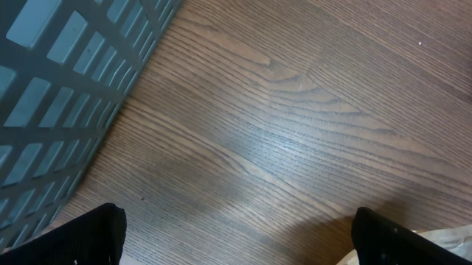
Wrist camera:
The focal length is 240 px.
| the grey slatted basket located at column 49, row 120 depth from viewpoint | 6 inches |
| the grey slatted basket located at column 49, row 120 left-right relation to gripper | left |
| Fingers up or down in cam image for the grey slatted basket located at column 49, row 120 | up |
